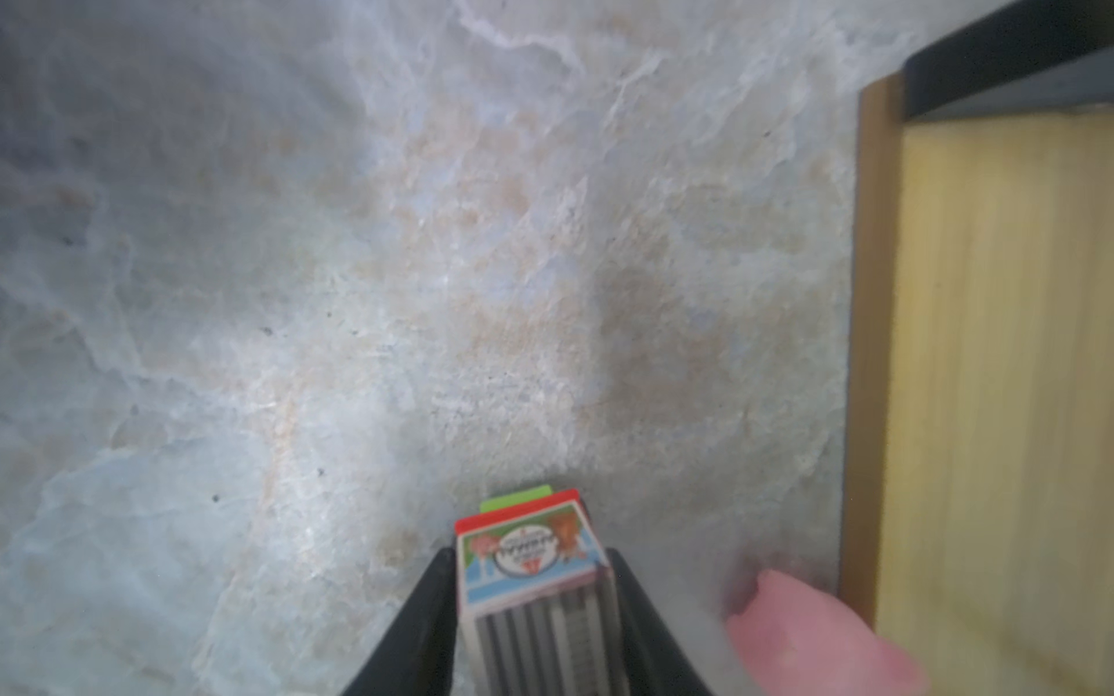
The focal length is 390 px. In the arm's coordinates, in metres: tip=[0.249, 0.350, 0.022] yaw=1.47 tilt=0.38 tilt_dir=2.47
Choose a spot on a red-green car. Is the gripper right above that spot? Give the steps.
Red-green car: pixel (530, 573)
Spot straight below the gripper: (522, 569)
Gap right in the picture ≈ -0.004 m
Gap up in the picture ≈ 0.018 m
Picture right, in the arm's axes = (cos(yaw), sin(yaw)) = (cos(1.47), sin(1.47)) = (0.101, 0.995)
Picture up, in the arm's axes = (-sin(yaw), cos(yaw)) = (-0.995, 0.101)
Move = gap right × picture right + gap up × picture up = -0.004 × (0.101, 0.995) + 0.018 × (-0.995, 0.101) = (-0.018, -0.002) m
Target = tip + move = (0.249, 0.350) + (-0.018, -0.002) = (0.231, 0.348) m
Length of the move = √((-0.018)² + (-0.002)²) = 0.018 m
Lined up (within 0.02 m)? 0.018 < 0.02, so yes
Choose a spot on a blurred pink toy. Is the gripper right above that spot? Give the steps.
Blurred pink toy: pixel (814, 633)
Spot straight below the gripper: (522, 569)
Gap right in the picture ≈ 0.072 m
Gap up in the picture ≈ -0.017 m
Picture right, in the arm's axes = (cos(yaw), sin(yaw)) = (cos(1.47), sin(1.47)) = (0.101, 0.995)
Picture up, in the arm's axes = (-sin(yaw), cos(yaw)) = (-0.995, 0.101)
Move = gap right × picture right + gap up × picture up = 0.072 × (0.101, 0.995) + (-0.017) × (-0.995, 0.101) = (0.024, 0.070) m
Target = tip + move = (0.249, 0.350) + (0.024, 0.070) = (0.273, 0.420) m
Length of the move = √(0.024² + 0.070²) = 0.074 m
Lined up (within 0.02 m)? 0.074 ≥ 0.02, so no
